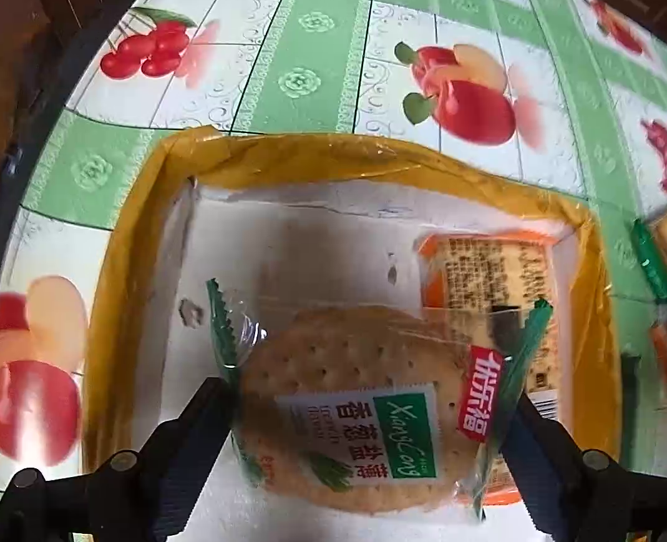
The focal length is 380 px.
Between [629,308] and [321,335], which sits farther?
[629,308]

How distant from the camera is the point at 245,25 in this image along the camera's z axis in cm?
19.6

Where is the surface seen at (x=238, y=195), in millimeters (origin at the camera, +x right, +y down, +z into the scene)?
(-39, -31, 152)

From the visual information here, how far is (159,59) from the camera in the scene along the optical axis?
182 mm

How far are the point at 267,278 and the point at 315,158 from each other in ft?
0.165

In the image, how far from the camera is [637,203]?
0.192 metres

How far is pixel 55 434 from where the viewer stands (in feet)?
0.404

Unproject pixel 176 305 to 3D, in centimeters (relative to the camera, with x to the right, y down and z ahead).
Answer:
(-6.2, 1.3, 14.1)

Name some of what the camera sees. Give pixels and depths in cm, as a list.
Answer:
- orange cracker pack (488,281): 14.0 cm
- green label (407,435): 8.4 cm

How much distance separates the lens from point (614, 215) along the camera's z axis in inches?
7.29

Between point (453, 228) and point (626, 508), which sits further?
point (453, 228)

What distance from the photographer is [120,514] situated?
0.052 meters

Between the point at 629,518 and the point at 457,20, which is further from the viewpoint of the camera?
the point at 457,20

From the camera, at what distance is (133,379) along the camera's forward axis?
0.114 m

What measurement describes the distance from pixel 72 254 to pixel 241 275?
8.3 centimetres

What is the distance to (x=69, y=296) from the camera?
14.0 centimetres

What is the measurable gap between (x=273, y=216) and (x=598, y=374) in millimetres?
151

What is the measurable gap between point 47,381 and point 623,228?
1.027ft
